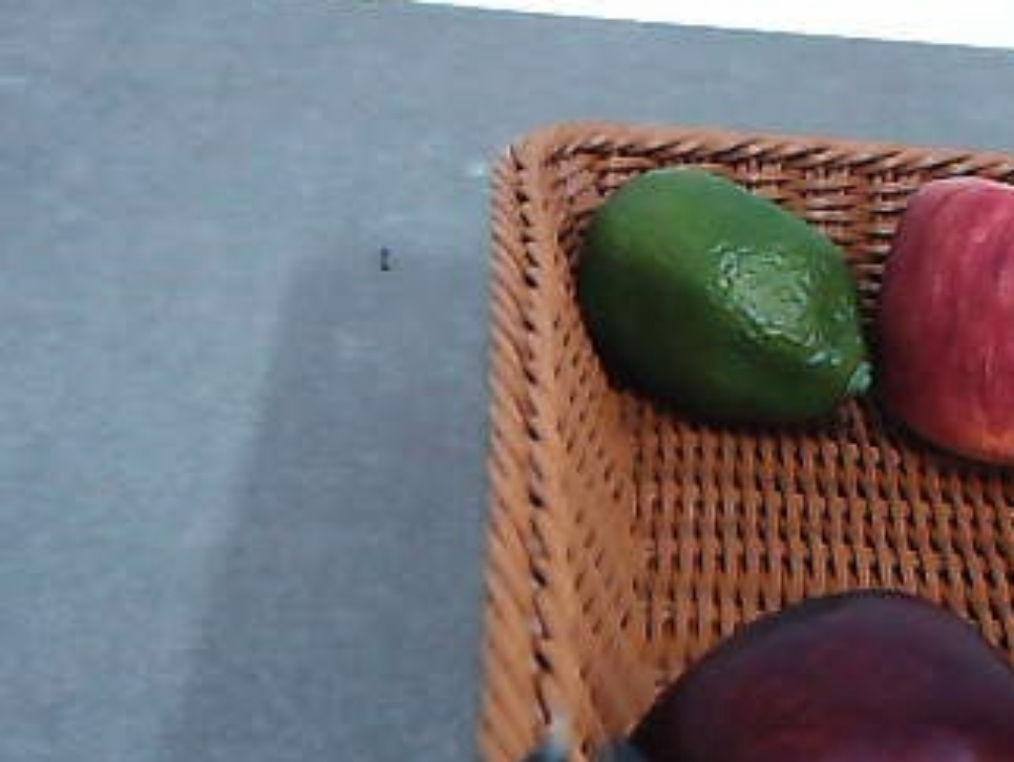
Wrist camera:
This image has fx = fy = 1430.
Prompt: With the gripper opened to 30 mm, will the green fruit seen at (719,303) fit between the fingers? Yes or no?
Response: no

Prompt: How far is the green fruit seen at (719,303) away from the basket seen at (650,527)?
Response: 5.8 cm

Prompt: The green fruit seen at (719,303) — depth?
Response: Around 35.0 cm.

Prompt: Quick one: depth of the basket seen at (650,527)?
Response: I'd say 33.6 cm.

